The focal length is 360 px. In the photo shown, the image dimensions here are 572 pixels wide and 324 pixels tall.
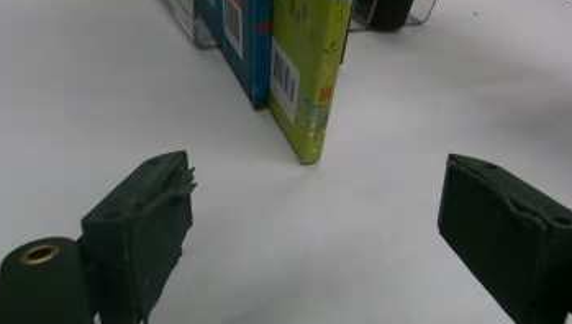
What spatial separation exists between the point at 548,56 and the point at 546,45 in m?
0.03

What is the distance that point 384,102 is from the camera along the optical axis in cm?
24.1

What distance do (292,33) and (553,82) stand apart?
279 millimetres

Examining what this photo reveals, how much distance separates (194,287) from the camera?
5.13 inches

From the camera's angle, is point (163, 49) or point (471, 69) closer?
point (163, 49)

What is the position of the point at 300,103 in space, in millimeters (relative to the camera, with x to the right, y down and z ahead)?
(7, -27, 167)

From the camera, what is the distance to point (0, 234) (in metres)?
0.13

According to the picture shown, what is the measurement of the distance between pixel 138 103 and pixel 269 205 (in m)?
0.10

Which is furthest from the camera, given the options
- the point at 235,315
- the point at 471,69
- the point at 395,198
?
the point at 471,69

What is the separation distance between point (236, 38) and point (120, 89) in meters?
0.07

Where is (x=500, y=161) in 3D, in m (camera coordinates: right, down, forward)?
(0.130, -0.001, 0.216)

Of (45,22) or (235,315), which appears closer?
(235,315)

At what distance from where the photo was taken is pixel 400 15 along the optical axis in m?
0.32

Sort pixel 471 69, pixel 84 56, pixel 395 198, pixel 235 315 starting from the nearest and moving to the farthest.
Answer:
pixel 235 315, pixel 395 198, pixel 84 56, pixel 471 69

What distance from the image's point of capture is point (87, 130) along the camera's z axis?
17.7 centimetres

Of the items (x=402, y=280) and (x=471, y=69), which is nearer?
(x=402, y=280)

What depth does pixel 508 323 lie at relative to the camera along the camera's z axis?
0.14 m

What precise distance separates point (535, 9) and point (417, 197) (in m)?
0.44

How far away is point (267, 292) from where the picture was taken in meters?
0.13

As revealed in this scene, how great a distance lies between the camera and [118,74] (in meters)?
0.21

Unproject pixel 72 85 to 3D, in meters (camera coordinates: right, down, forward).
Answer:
(-0.122, -0.044, 0.200)

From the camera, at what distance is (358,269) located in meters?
0.15

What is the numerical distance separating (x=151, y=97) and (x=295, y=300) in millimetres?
139
